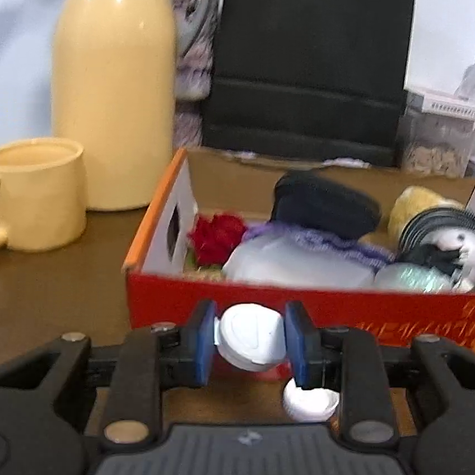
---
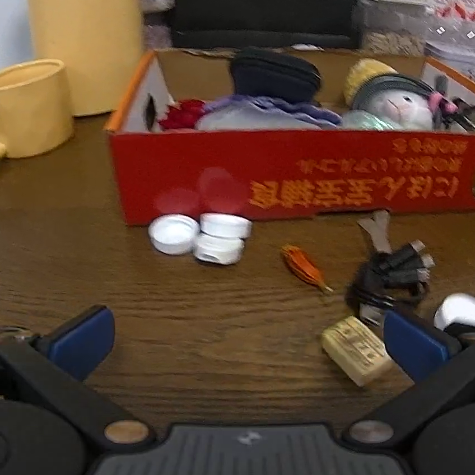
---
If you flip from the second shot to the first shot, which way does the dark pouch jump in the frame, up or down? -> down
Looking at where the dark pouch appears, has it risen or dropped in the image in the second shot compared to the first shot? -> risen
